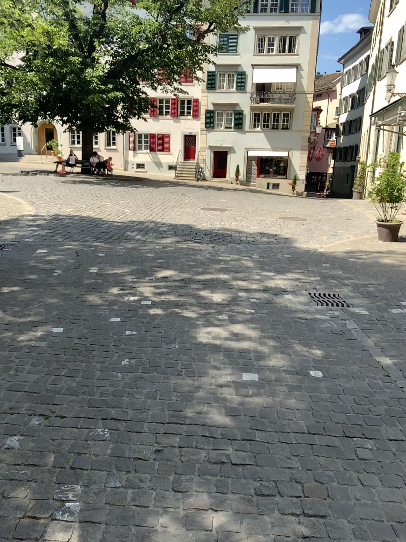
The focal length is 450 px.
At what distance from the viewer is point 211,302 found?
4.69m

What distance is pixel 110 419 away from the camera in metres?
2.45

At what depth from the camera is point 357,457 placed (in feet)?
7.41

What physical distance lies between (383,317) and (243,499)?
10.0ft

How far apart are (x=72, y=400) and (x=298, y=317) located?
2.47 metres

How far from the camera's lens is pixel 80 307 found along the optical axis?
13.9 ft

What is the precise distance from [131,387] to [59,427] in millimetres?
562

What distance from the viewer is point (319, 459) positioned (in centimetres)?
222

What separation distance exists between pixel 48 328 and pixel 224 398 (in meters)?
1.68

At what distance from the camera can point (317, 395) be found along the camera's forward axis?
286 centimetres

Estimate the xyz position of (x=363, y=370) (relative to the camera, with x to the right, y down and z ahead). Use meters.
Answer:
(1.16, 0.73, 3.28)

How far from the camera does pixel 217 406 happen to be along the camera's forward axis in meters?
2.66

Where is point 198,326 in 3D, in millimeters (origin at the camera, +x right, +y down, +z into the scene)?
(-45, 502, 4004)

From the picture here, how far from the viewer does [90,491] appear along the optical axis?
1914 mm

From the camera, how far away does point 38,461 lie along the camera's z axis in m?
2.08

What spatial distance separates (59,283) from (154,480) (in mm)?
3278

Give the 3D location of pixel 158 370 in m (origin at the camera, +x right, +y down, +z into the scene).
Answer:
(-0.31, 0.69, 3.08)

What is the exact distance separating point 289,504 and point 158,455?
0.65 meters
